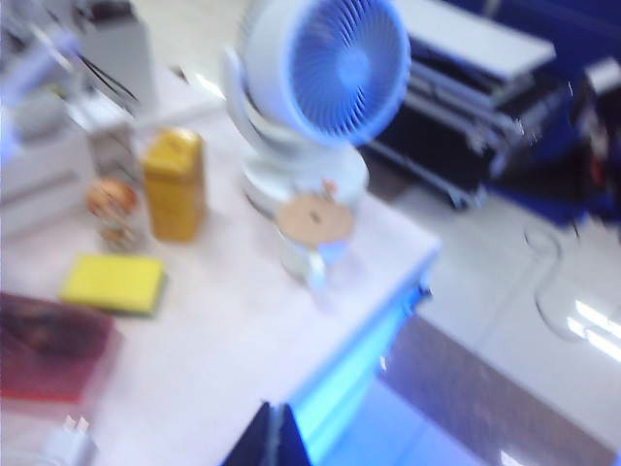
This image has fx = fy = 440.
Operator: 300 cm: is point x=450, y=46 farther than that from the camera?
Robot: Nope.
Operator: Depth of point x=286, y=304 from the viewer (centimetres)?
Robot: 56.9 cm.
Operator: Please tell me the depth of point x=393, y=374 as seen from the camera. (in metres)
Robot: 1.354 m.
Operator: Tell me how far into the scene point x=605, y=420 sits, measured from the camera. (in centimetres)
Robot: 134.0 cm.
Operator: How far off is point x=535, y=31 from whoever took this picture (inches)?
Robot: 72.4 in.
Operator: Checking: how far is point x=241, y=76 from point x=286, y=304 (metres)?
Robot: 0.296 m.
